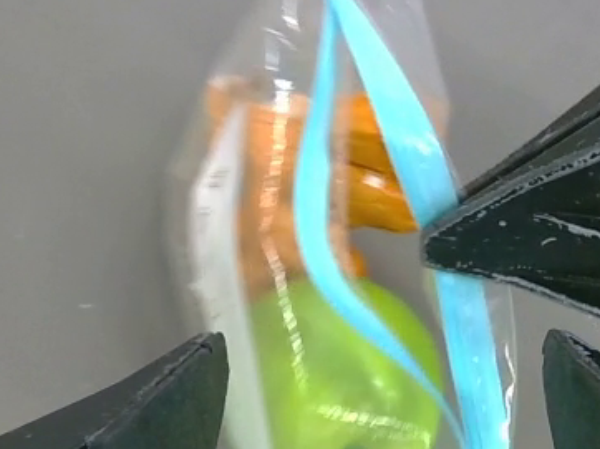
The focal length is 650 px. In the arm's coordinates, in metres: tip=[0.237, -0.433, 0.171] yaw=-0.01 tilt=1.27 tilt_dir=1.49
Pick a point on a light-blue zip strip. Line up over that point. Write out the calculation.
Light-blue zip strip: at (408, 131)
Where the gripper would land: (302, 435)
Error right in the image ≈ 0.004 m
Error up in the image ≈ 0.052 m
Image right, in the arm's axes = (cos(yaw), sin(yaw)) = (cos(-0.01), sin(-0.01)) = (1.000, -0.010)
Image up, in the arm's axes = (-sin(yaw), cos(yaw)) = (0.010, 1.000)
Move = error right * image right + error up * image up = 0.004 * (1.000, -0.010) + 0.052 * (0.010, 1.000) = (0.005, 0.052) m
Goal = tip + move = (0.237, -0.433) + (0.005, 0.052) = (0.242, -0.381) m
Length of the move = sqrt(0.005^2 + 0.052^2) = 0.052 m
Lined up before the move (within 0.02 m)? 0.052 >= 0.02, so no
